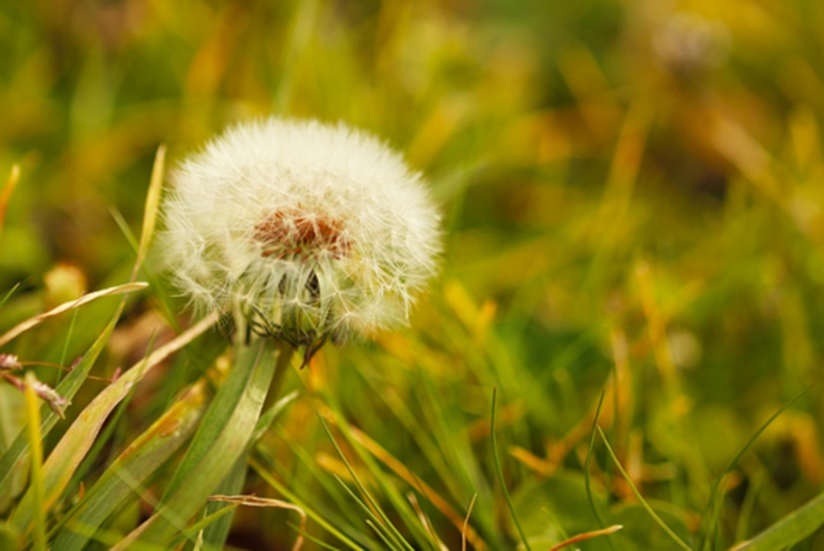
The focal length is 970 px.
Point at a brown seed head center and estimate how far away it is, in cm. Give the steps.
Position in the image: (301, 235)
Edges: (254, 232), (348, 241)
Size in pixels = sqrt((348 - 254)**2 + (241 - 232)**2) = 94 px
Actual size ~ 1.4 cm
Distance = focal length * actual size / size in pixels = 970 * 1.4 / 94 = 14.4 cm
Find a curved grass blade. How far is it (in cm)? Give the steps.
Position in the image: (94, 425)
Edges: (11, 521), (212, 315)
Size in pixels = sqrt((212 - 11)**2 + (521 - 315)**2) = 288 px
Actual size ~ 4.1 cm
Distance = focal length * actual size / size in pixels = 970 * 4.1 / 288 = 13.8 cm
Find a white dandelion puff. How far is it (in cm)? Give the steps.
Position in the image: (302, 231)
Edges: (165, 206), (437, 253)
Size in pixels = sqrt((437 - 165)**2 + (253 - 206)**2) = 276 px
Actual size ~ 4.3 cm
Distance = focal length * actual size / size in pixels = 970 * 4.3 / 276 = 15.1 cm
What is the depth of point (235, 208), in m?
0.149
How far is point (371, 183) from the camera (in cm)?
15.4
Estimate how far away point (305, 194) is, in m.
0.147
